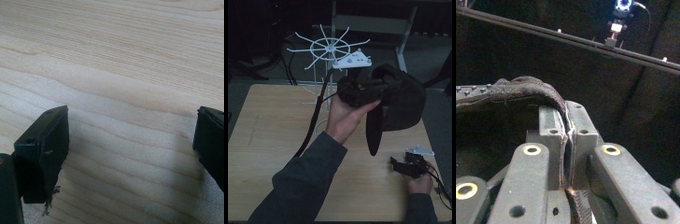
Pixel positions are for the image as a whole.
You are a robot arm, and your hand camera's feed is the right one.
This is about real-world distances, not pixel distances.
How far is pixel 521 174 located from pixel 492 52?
4.283 feet

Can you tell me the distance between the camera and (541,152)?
0.238 feet

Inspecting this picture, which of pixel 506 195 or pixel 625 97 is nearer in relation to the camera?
pixel 506 195

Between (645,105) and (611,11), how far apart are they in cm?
49.4

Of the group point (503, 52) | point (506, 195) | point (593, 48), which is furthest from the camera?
point (503, 52)

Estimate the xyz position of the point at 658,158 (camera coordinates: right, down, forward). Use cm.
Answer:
(48.1, 24.8, 115.4)

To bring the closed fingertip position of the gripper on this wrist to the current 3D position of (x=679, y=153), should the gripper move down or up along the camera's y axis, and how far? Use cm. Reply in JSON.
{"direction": "down", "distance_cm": 20.7}

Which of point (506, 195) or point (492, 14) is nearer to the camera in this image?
point (506, 195)

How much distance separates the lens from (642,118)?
3.645 ft

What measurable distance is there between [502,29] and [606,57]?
62.7 centimetres

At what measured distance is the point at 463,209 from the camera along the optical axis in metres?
0.048

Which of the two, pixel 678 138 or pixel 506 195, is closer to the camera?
pixel 506 195

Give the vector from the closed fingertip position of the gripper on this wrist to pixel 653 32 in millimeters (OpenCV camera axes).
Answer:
(395, -376, 878)

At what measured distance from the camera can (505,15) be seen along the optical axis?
1131mm

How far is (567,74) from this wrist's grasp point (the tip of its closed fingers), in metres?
1.050

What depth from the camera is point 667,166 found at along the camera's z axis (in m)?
1.158

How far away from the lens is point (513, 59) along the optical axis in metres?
1.198

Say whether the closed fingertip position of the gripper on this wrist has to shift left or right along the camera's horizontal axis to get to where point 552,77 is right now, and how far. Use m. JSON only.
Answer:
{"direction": "left", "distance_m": 0.086}

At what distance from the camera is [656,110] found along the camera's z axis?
3.543 feet

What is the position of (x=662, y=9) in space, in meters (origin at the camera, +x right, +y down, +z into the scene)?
(0.415, -0.454, 0.958)

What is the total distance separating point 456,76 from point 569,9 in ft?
2.786

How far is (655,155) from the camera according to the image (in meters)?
1.156

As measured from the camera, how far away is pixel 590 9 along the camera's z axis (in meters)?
1.020

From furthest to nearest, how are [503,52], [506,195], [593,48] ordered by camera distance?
[503,52], [593,48], [506,195]

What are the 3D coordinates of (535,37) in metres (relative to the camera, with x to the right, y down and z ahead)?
(-0.183, -0.417, 1.124)

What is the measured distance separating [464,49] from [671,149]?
1.341 metres

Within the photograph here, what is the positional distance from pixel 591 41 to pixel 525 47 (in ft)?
1.259
